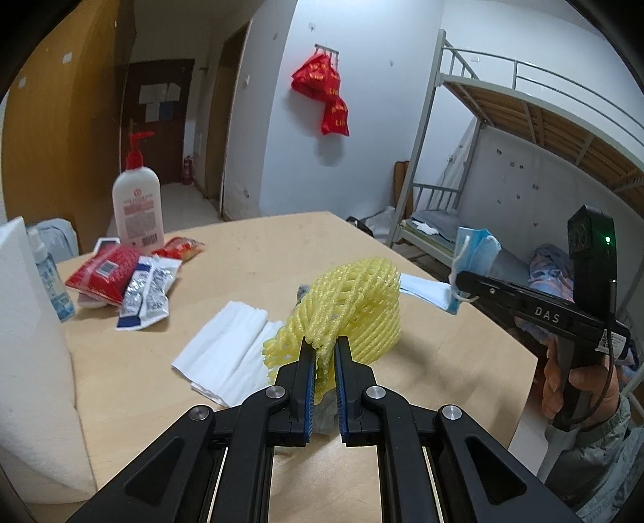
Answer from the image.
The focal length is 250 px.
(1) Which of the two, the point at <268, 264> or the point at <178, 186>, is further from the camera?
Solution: The point at <178, 186>
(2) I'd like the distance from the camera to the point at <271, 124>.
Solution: 130cm
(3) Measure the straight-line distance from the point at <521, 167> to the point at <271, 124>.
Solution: 200cm
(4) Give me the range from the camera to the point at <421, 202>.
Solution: 206cm
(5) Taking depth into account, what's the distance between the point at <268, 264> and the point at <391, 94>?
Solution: 212cm
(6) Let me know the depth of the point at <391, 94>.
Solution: 163cm
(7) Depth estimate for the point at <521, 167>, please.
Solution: 144cm
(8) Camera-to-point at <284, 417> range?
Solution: 7cm
